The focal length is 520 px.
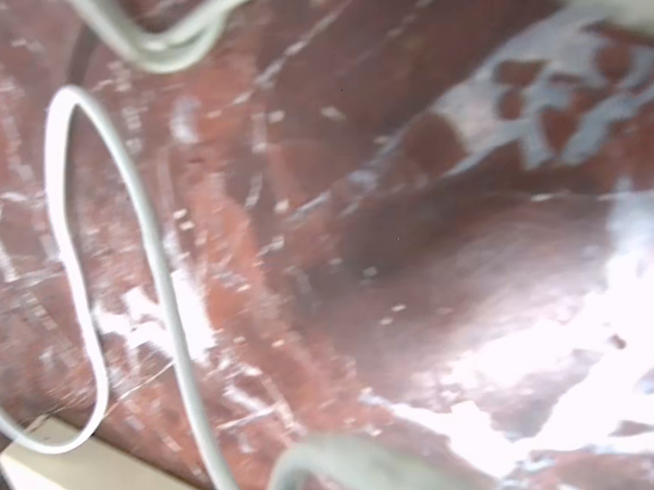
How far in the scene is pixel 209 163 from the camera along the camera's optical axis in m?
0.134

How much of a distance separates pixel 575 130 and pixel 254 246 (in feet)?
0.257

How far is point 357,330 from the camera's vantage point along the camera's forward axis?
0.138 metres

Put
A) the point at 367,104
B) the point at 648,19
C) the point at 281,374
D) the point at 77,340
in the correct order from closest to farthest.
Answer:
the point at 648,19 < the point at 367,104 < the point at 281,374 < the point at 77,340

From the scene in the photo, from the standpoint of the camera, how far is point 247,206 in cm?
13.5

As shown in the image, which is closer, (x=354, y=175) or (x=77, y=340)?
(x=354, y=175)

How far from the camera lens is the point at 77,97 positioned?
0.473 feet

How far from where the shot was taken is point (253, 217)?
0.136m

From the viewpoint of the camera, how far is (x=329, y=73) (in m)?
0.110

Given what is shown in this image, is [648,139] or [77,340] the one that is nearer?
[648,139]

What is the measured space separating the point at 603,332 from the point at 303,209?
0.222 feet

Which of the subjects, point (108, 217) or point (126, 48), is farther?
point (108, 217)

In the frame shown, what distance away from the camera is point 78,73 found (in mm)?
140

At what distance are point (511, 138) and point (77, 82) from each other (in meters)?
0.114

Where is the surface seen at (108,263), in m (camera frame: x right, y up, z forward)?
(-0.077, -0.006, 0.174)

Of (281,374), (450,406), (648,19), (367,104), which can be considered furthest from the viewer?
(281,374)

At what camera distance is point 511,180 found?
4.10 inches

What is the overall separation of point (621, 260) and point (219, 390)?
127 millimetres

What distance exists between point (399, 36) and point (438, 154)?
0.022 meters

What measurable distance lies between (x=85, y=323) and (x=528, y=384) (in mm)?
161

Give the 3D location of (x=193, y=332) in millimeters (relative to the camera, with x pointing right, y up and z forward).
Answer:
(-45, -28, 169)

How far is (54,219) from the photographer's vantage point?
17.6 centimetres

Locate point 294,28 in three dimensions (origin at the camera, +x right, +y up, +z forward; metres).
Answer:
(-0.007, 0.040, 0.109)
